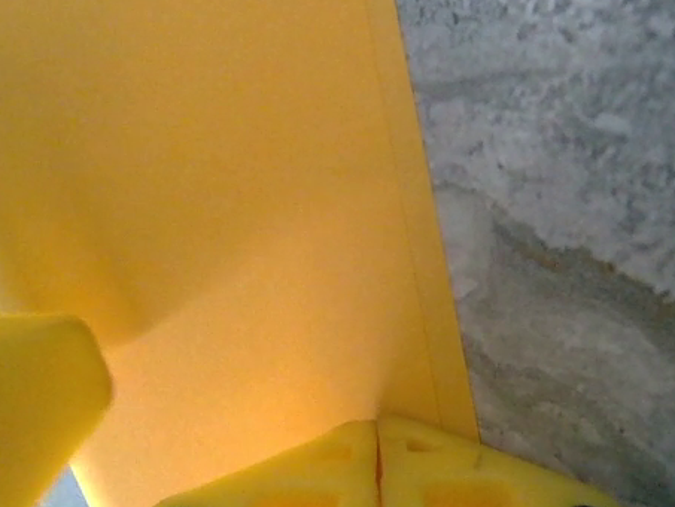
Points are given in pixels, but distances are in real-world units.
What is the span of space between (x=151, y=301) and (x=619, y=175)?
9.3 cm

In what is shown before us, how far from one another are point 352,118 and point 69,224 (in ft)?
0.26

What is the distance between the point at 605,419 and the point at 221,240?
63 mm

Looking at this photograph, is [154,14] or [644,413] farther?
[154,14]

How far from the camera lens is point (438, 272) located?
0.07 meters

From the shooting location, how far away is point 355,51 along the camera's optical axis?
0.07m

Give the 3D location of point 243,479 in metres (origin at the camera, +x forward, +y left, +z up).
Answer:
(0.074, 0.011, -0.028)

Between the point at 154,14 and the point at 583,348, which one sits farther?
the point at 154,14

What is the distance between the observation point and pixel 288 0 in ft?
0.23

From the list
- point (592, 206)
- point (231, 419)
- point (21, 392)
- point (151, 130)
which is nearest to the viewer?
point (592, 206)

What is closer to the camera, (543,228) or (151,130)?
(543,228)

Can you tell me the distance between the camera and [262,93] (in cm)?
8.0

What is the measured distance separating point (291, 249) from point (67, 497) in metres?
0.29

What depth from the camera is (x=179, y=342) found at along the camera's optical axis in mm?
118

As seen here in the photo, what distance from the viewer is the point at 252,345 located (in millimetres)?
104

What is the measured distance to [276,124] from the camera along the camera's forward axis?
81mm

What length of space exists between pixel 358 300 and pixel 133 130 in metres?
0.05

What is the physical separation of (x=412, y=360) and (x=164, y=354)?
2.43 inches

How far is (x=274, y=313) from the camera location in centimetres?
9.7

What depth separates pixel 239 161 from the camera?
0.09 meters

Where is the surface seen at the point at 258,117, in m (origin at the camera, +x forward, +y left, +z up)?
(0.083, 0.011, 0.019)

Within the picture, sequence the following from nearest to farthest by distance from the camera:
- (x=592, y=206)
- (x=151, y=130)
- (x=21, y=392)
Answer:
(x=592, y=206), (x=21, y=392), (x=151, y=130)

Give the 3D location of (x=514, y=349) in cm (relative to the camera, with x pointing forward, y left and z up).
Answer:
(7.0, -2.2, -1.2)
